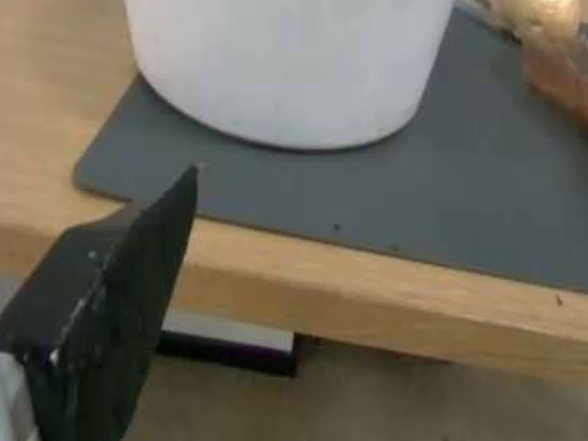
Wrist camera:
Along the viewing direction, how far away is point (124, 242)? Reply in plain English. About 101 millimetres from the camera.
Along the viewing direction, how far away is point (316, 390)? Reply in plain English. Around 1213 millimetres.
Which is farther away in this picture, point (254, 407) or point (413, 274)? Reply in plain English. Point (254, 407) is further away.
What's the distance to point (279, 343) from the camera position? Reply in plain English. Point (279, 343) sits about 1215 millimetres away.
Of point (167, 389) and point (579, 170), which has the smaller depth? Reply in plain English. Going with point (579, 170).
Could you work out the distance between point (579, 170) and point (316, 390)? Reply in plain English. Roughly 937 millimetres in a straight line.
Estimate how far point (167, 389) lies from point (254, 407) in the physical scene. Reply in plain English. They're about 185 millimetres apart.
